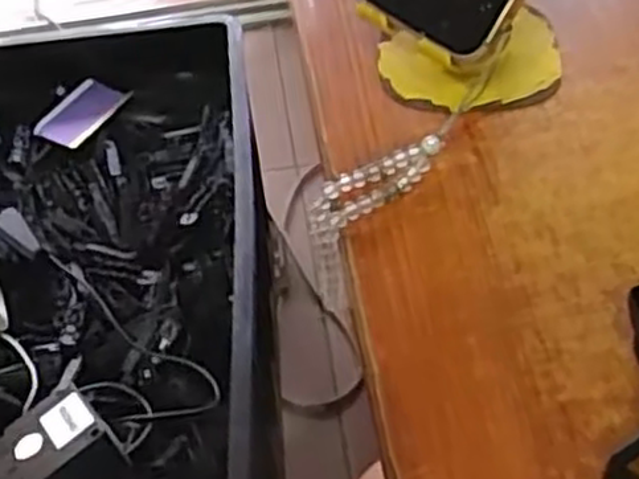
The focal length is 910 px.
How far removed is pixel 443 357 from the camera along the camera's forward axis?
35.0 centimetres

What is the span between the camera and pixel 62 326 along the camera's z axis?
0.806 meters

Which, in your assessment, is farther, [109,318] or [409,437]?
[109,318]

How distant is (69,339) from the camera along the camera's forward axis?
0.798 metres

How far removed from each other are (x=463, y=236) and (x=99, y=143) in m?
0.652

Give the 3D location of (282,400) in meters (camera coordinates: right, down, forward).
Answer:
(-0.042, 0.181, 1.025)

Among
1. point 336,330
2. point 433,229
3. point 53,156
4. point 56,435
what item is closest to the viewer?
point 433,229

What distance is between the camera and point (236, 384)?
0.675m

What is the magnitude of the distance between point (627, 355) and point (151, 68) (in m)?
0.778

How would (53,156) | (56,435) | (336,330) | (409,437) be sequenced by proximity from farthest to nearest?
(336,330) → (53,156) → (56,435) → (409,437)

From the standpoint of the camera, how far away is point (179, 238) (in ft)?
2.814

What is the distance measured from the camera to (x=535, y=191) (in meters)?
0.407

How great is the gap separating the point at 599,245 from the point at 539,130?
0.076 metres

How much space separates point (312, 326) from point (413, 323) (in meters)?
0.729

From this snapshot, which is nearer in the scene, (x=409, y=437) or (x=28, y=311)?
(x=409, y=437)

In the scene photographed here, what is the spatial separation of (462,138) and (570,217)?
6.8 centimetres

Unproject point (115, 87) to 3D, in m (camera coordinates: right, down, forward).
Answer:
(-0.226, -0.168, 1.006)

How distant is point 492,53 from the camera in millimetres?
405

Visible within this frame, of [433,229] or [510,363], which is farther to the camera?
[433,229]

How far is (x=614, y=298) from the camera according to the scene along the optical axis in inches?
14.34

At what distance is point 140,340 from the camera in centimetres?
77.2

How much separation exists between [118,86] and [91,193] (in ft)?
0.531

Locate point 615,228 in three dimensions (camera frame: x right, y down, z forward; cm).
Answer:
(12.6, -0.5, 38.7)
